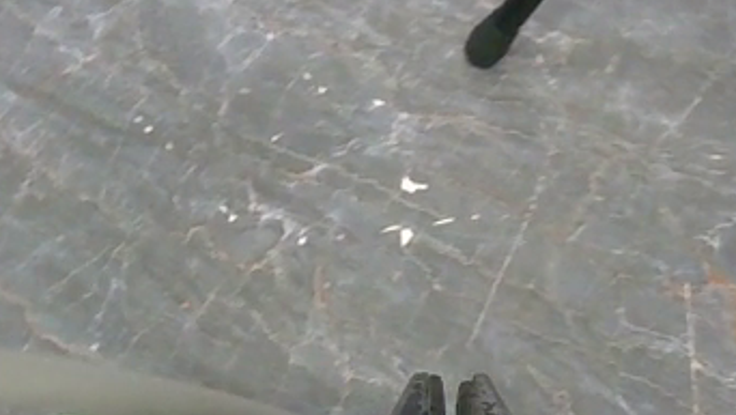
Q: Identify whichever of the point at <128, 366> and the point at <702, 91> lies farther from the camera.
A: the point at <702, 91>
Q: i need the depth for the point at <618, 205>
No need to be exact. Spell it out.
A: thirty-nine centimetres
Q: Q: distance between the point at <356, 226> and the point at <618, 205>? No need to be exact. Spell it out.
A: eleven centimetres
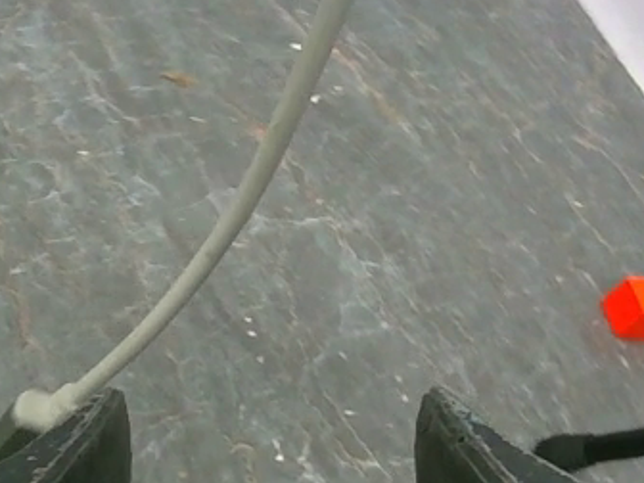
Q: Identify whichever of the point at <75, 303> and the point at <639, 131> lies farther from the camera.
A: the point at <639, 131>
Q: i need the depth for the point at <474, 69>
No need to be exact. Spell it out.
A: sixty centimetres
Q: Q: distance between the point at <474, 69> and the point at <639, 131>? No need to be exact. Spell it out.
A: fifteen centimetres
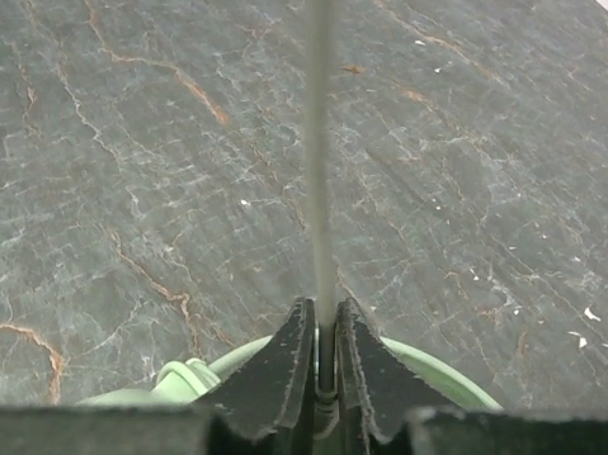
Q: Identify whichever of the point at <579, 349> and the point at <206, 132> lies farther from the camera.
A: the point at <206, 132>
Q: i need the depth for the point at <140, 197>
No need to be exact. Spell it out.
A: thirty-four centimetres
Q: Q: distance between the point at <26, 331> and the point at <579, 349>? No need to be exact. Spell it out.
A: thirty centimetres
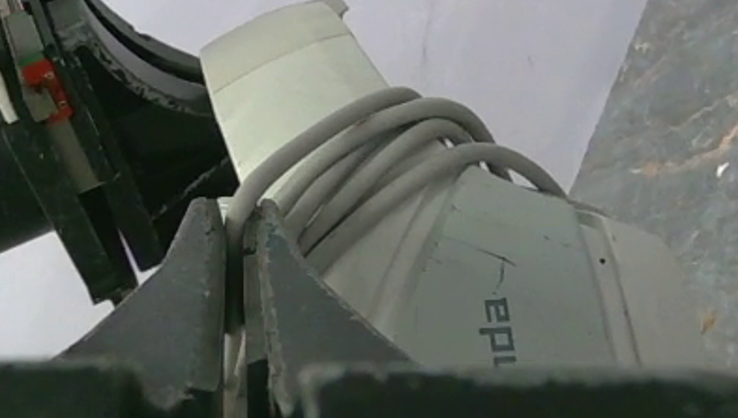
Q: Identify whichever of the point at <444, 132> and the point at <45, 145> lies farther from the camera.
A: the point at <45, 145>
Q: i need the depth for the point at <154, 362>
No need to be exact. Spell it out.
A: eight centimetres
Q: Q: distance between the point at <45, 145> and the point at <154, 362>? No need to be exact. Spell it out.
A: fifteen centimetres
